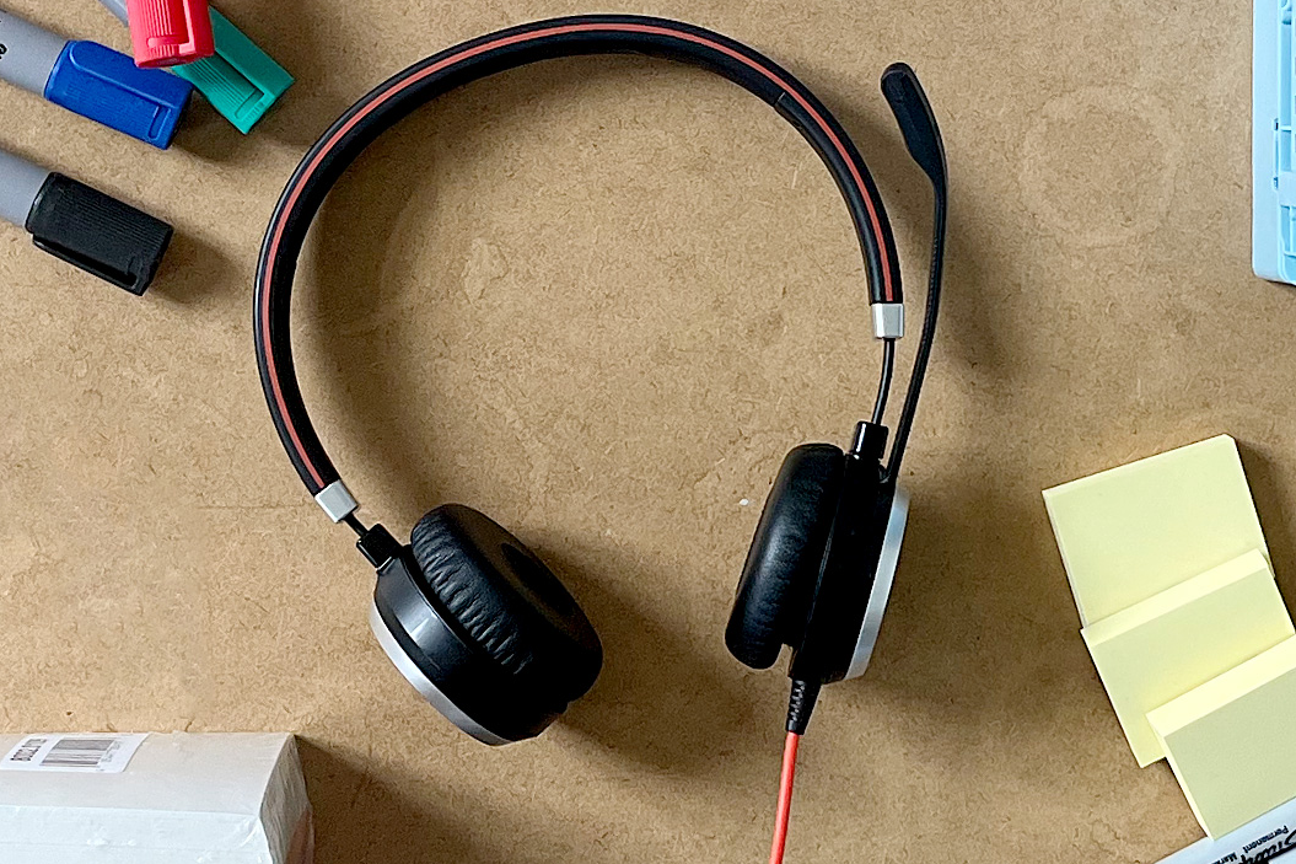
- the headset headband camera distance: 0.441 m
- distance camera to the black headset: 0.418 m
- lens-to-point (342, 71) distance: 0.461 m
